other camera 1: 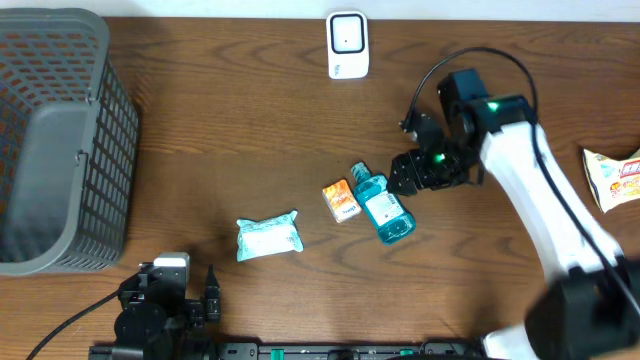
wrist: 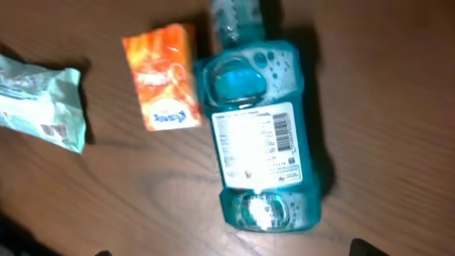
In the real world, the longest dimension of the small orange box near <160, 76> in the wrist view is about 7.2 cm.
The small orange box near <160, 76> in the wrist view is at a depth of 21.4 cm.
